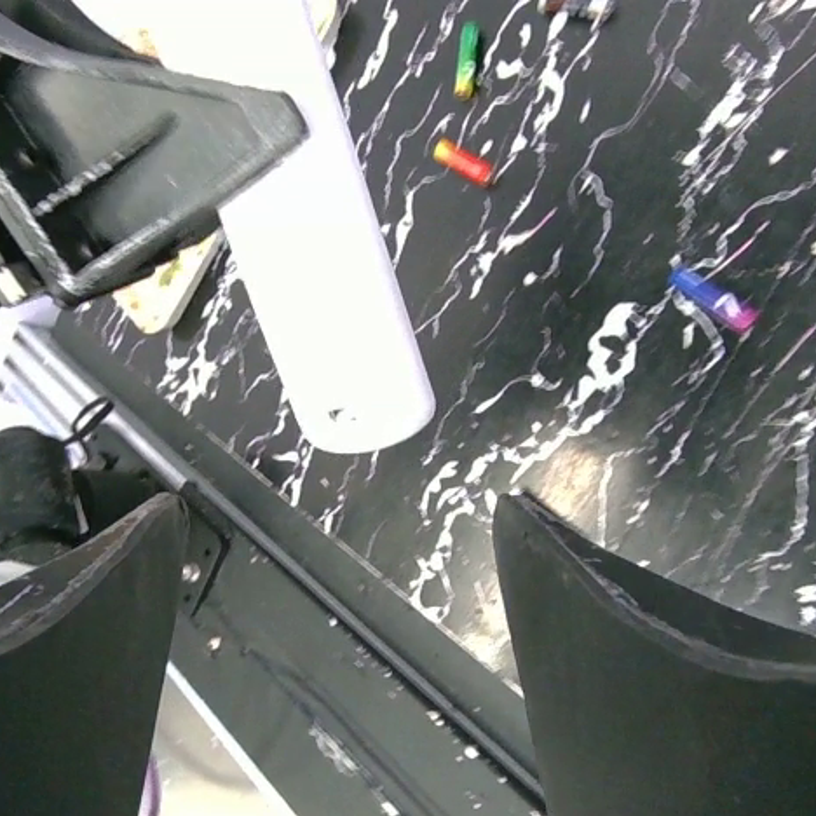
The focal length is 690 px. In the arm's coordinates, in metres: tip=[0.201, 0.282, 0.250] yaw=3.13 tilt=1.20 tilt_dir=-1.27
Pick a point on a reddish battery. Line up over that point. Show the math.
Reddish battery: pixel (450, 156)
Where the gripper would land: (648, 545)
Error right in the image ≈ -0.085 m
Error up in the image ≈ 0.233 m
Image right, in the arm's axes = (cos(yaw), sin(yaw)) = (cos(3.13), sin(3.13)) = (-1.000, 0.012)
Image up, in the arm's axes = (-sin(yaw), cos(yaw)) = (-0.012, -1.000)
Move = error right × image right + error up × image up = -0.085 × (-1.000, 0.012) + 0.233 × (-0.012, -1.000) = (0.082, -0.234) m
Goal = tip + move = (0.201, 0.282) + (0.082, -0.234) = (0.283, 0.048) m
Length of the move = √(0.082² + (-0.234)²) = 0.248 m
Lined up before moving (within 0.02 m)? 0.248 ≥ 0.02, so no
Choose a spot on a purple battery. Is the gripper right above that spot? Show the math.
Purple battery: pixel (720, 304)
Where the gripper would land: (648, 545)
Error right in the image ≈ 0.046 m
Error up in the image ≈ 0.107 m
Image right, in the arm's axes = (cos(yaw), sin(yaw)) = (cos(3.13), sin(3.13)) = (-1.000, 0.012)
Image up, in the arm's axes = (-sin(yaw), cos(yaw)) = (-0.012, -1.000)
Move = error right × image right + error up × image up = 0.046 × (-1.000, 0.012) + 0.107 × (-0.012, -1.000) = (-0.047, -0.106) m
Goal = tip + move = (0.201, 0.282) + (-0.047, -0.106) = (0.154, 0.176) m
Length of the move = √((-0.047)² + (-0.106)²) = 0.116 m
Lined up (within 0.02 m)? 0.116 ≥ 0.02, so no
